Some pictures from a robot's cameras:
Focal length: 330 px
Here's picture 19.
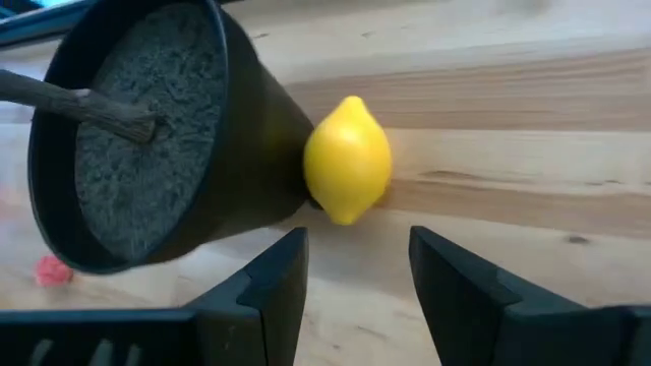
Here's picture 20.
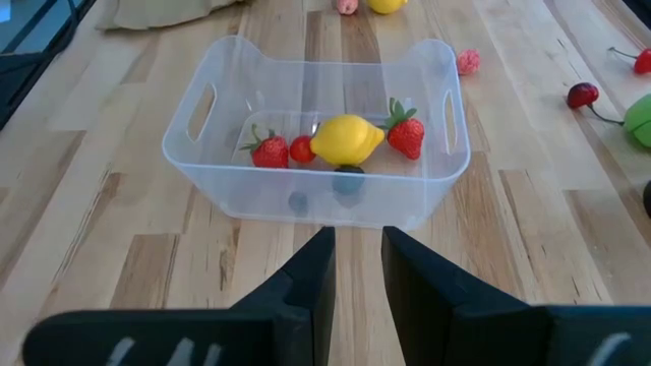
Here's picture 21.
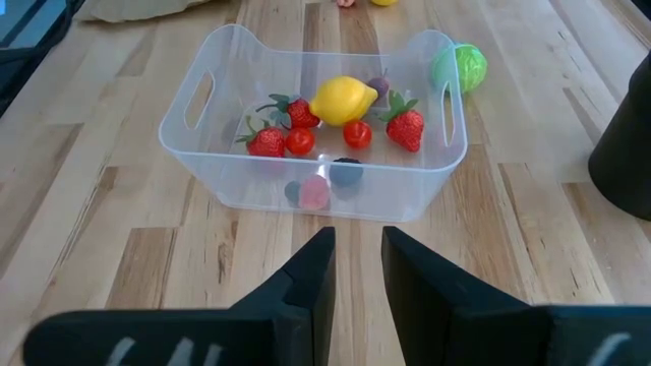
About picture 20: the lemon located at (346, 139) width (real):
49 millimeters
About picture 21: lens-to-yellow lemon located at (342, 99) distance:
276 millimeters
